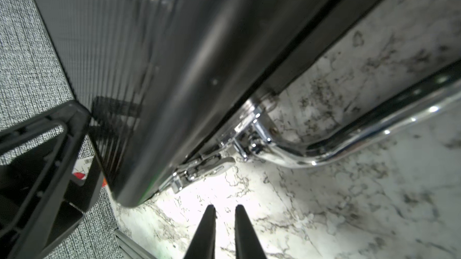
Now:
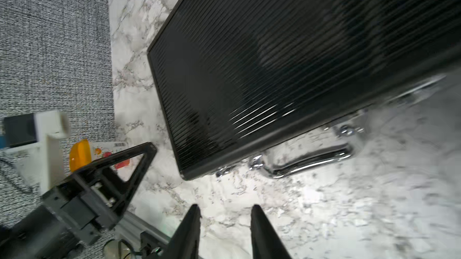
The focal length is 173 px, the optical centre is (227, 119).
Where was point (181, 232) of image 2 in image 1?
on the gripper
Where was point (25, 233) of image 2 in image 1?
moved
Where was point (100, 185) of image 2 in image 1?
moved
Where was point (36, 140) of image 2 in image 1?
out of view
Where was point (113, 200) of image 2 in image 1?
moved
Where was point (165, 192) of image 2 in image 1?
[149, 209]
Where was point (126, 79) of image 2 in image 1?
hidden
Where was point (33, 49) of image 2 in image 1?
out of view
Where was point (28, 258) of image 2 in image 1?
out of view
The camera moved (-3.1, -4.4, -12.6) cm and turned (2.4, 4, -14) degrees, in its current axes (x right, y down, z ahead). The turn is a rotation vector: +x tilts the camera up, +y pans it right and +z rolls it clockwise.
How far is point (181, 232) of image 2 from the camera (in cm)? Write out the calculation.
Same point in image 1: it moves with the camera, so can't triangulate
Depth ≈ 7.3 cm
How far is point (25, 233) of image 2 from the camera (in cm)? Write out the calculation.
Same point in image 1: it moved, so can't triangulate
Depth ≈ 16.8 cm
